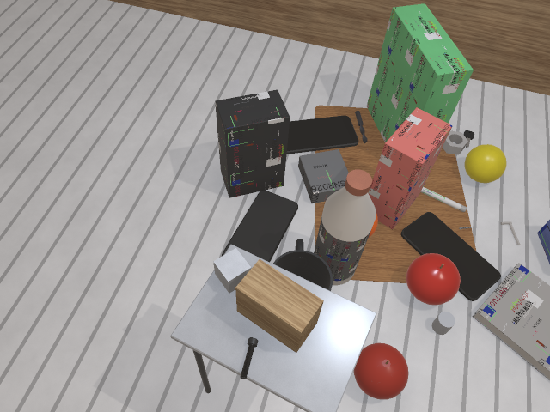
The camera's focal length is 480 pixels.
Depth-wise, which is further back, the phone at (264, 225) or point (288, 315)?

The phone at (264, 225)

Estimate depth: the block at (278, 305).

Roughly 418 millimetres

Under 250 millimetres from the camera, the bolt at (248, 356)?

No

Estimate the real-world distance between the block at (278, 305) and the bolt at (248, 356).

Roughly 61 millimetres

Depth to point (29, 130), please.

Roughly 876 millimetres

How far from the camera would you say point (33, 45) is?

Roughly 1014 millimetres

